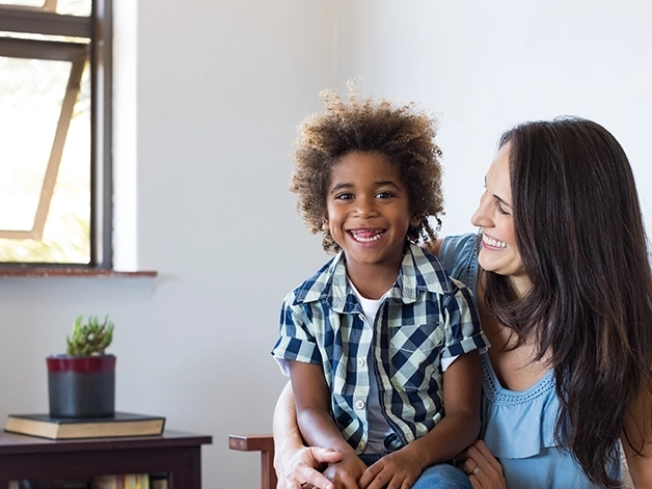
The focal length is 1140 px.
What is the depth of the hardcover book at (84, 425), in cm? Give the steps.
Endpoints: (6, 427), (164, 424)
Real size: about 36.0 cm
Size in pixels = sqrt((164 - 6)^2 + (427 - 424)^2) = 158 px
Depth = focal length * real size / size in pixels = 1140 * 36.0 / 158 = 259.7 cm
